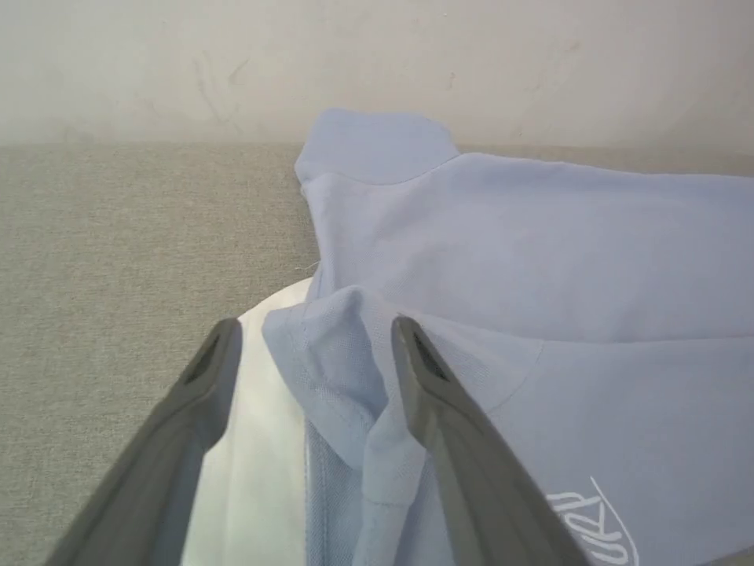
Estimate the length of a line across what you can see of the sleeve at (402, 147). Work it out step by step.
Actual span ≈ 12.7 cm
Endpoints: (304, 146), (456, 148)
Apparent span = √((456 − 304)² + (148 − 146)²) = 152 px
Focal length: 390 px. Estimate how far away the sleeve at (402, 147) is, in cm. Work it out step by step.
Depth = focal length × actual span / apparent span = 390 × 12.7 / 152 = 32.6 cm
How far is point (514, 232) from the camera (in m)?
0.29
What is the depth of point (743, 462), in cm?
19.5
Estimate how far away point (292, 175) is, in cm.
31.6
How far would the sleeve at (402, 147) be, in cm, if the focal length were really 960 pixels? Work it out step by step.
Depth = focal length × actual span / apparent span = 960 × 12.7 / 152 = 80.2 cm
